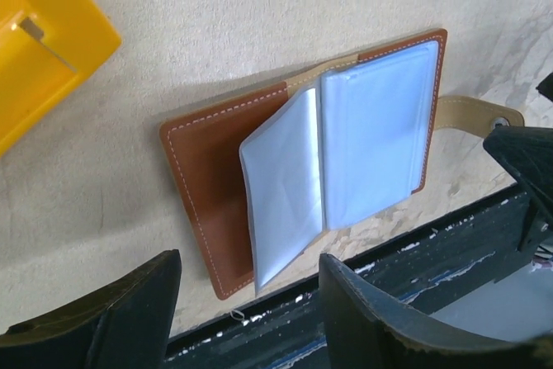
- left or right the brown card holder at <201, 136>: Left.
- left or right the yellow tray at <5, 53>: Left.
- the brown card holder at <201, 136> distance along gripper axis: 1.3 inches.
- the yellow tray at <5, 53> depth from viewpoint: 3.0 inches.
